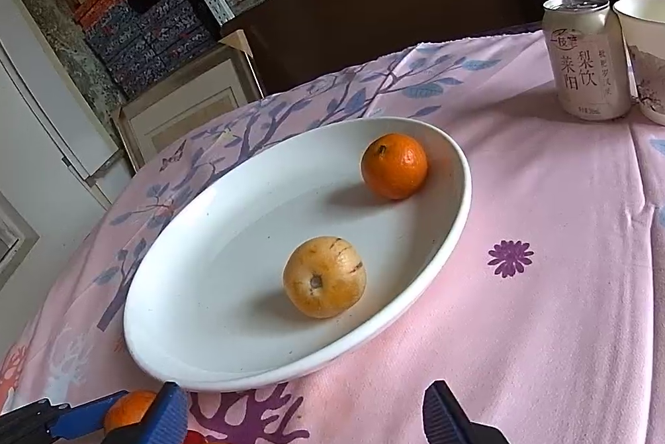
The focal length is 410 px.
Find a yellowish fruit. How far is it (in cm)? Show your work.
Location: (324, 275)
Edge pixels: (289, 298), (358, 255)
Span in the image = √((358 - 289)² + (298 - 255)²) = 81 px
Physical span ≈ 4.4 cm
Depth = focal length · physical span / span in the image = 410 · 4.4 / 81 = 22.3 cm
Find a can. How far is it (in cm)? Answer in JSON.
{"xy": [581, 26], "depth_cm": 18.8}
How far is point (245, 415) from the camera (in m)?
0.214
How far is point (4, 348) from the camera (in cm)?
103.2
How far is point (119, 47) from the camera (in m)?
1.269
